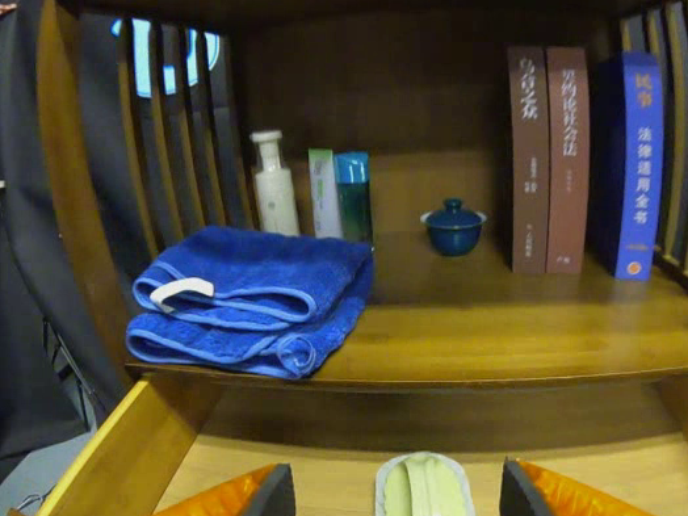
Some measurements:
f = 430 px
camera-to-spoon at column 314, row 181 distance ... not in view
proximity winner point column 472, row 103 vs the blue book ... the blue book
